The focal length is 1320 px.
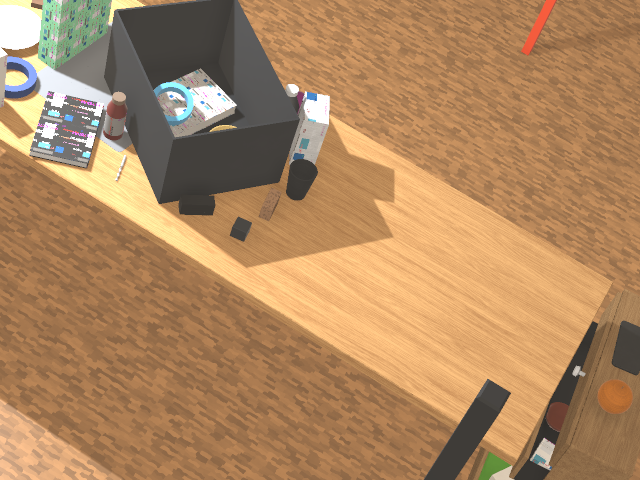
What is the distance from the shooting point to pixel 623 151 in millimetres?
4675

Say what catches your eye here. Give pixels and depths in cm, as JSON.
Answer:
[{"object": "book", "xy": [67, 130], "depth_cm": 300.4}, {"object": "box", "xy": [310, 127], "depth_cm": 302.3}]

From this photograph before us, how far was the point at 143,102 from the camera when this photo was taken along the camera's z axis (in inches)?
115.11

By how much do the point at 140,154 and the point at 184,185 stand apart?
0.149 m

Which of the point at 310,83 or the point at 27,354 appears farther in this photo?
the point at 310,83

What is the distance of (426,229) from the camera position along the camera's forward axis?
3.104 metres

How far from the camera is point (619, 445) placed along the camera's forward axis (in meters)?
3.117

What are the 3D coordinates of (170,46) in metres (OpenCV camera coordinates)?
(-0.359, -0.464, 3.156)

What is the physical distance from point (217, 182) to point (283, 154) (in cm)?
16.3

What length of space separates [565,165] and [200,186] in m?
1.952

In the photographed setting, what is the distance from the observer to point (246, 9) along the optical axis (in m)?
4.661

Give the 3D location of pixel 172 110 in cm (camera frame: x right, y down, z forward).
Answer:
(-34.8, -30.5, 310.0)

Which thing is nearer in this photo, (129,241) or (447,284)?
(447,284)

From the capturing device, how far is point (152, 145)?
2.922m

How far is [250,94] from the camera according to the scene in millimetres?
3128

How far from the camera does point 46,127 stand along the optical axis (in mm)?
2995

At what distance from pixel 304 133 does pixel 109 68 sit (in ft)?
1.613
